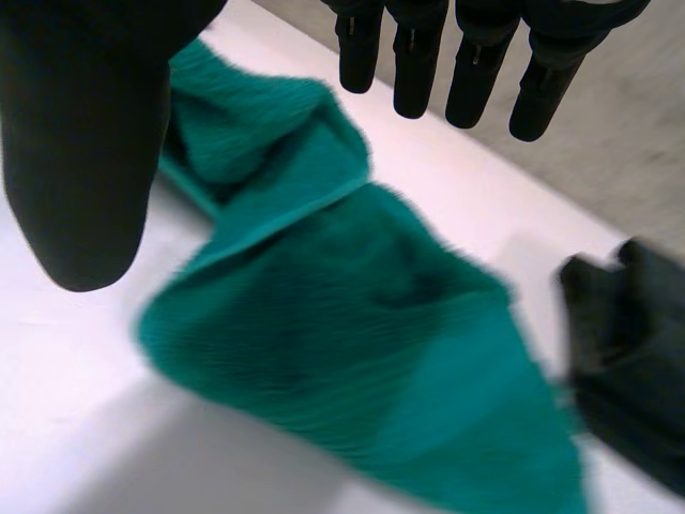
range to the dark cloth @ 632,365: 23 centimetres
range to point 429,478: 18 centimetres
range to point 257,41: 57 centimetres
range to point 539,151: 62 centimetres
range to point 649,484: 24 centimetres
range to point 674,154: 54 centimetres
